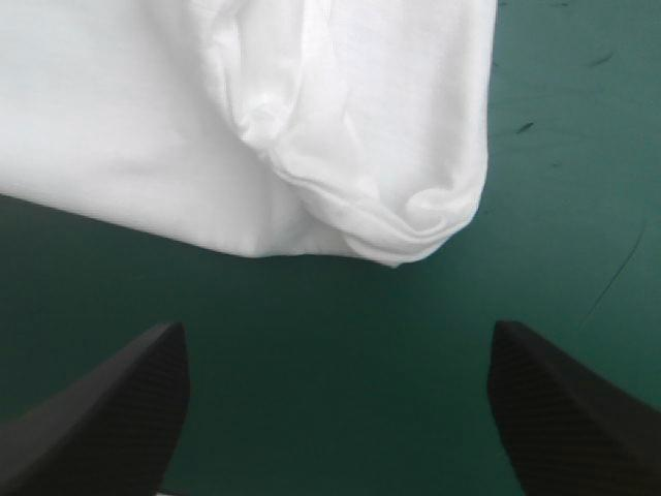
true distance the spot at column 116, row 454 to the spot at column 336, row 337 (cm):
11.5
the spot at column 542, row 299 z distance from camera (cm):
18.9
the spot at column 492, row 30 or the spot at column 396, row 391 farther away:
spot at column 396, row 391
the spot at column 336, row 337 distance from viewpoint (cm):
19.5
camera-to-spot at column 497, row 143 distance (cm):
17.9
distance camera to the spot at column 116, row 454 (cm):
8.7
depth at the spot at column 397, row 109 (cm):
17.5
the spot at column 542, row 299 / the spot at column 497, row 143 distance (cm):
6.0
